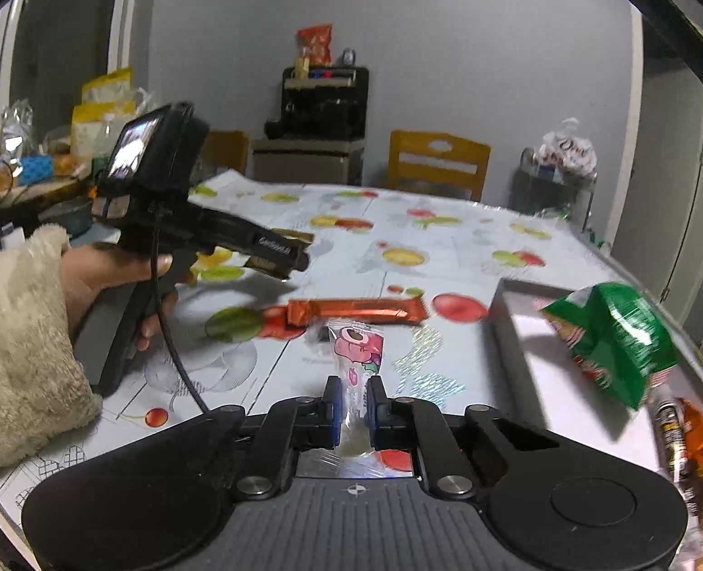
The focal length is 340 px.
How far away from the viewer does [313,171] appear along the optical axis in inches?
48.63

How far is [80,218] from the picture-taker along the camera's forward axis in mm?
469

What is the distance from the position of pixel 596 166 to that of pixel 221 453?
1.83 metres

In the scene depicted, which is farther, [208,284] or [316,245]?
[316,245]

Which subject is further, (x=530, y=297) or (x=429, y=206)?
(x=429, y=206)

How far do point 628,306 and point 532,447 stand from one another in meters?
0.22

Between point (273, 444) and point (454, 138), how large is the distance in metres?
1.46

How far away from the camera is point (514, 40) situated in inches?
43.76

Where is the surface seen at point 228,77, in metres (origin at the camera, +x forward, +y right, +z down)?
(1.422, -0.627, -1.073)

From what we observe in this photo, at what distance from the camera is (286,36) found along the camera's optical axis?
132.2 cm

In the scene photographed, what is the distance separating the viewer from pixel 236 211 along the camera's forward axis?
58.3cm

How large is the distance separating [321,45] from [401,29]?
377 millimetres

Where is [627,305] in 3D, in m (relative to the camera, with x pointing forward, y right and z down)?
(0.199, 0.215, 0.012)

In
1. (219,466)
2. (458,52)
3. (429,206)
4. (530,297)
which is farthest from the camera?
(458,52)

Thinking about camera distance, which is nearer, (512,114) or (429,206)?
(429,206)

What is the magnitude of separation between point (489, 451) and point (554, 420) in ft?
0.57

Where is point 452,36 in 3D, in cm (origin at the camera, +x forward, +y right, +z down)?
(118.1, 44.8, -113.7)

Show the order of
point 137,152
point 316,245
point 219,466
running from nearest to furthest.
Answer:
point 219,466, point 137,152, point 316,245

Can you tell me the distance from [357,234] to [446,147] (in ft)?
3.54

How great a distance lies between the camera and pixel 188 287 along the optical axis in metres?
0.34

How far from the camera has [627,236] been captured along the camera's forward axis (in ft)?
6.04

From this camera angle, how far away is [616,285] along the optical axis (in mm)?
225

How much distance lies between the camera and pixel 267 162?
49.49 inches
